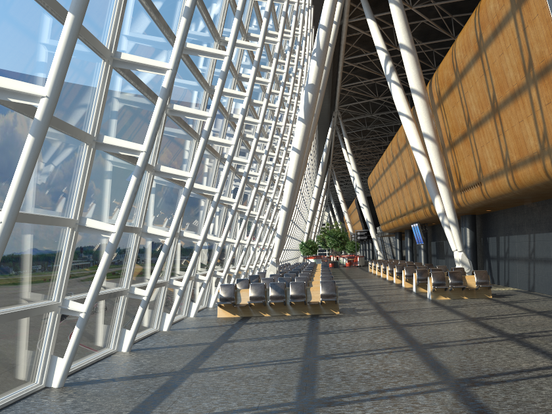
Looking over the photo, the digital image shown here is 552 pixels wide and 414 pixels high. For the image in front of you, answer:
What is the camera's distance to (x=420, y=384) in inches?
271

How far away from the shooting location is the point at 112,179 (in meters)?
8.82

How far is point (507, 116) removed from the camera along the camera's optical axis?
15.2m

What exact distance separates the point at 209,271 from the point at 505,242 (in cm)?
1270

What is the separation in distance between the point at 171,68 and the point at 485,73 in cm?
1096

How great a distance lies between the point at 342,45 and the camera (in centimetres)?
3734

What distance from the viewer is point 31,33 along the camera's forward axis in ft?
19.7

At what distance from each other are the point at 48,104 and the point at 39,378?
422 centimetres

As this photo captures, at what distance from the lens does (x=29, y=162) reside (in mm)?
4988

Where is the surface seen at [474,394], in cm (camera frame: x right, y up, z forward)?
(223, -211, 632)

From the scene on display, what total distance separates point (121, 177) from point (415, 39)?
38.9 meters

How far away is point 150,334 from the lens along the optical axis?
12391mm

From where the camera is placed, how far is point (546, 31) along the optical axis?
39.1ft

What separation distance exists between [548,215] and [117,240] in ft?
49.1

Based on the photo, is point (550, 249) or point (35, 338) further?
point (550, 249)

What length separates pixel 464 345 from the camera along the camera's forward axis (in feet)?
31.1

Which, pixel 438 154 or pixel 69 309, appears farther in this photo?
pixel 438 154

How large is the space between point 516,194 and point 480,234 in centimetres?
976

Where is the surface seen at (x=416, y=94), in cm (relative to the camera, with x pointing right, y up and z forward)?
(523, 415, 2177)

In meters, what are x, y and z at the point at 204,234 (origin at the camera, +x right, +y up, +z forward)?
(-1.61, -0.63, 13.01)

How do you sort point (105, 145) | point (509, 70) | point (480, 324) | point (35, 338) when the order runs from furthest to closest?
point (509, 70) > point (480, 324) > point (105, 145) > point (35, 338)

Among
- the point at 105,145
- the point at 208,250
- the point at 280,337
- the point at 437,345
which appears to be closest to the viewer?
the point at 105,145
